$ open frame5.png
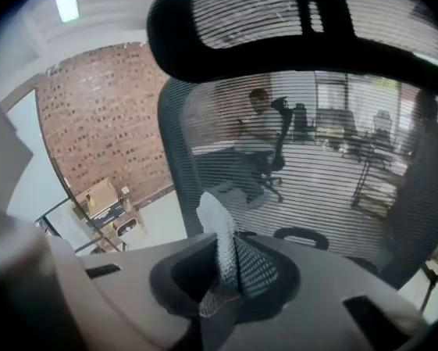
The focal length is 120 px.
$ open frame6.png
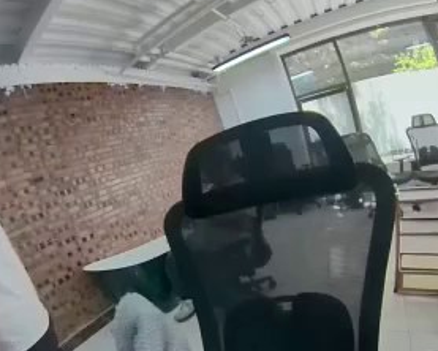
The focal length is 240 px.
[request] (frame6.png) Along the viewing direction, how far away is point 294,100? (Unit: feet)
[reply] 12.8
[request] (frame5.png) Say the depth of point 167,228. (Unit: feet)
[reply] 4.1
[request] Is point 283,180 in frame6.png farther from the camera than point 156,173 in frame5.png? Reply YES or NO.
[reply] NO
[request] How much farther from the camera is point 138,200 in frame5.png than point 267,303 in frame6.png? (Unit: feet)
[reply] 3.6
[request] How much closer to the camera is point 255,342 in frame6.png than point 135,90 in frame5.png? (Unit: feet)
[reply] 2.3
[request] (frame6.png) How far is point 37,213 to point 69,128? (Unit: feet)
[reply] 2.8
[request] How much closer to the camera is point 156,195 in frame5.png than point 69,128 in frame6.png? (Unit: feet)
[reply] 0.9
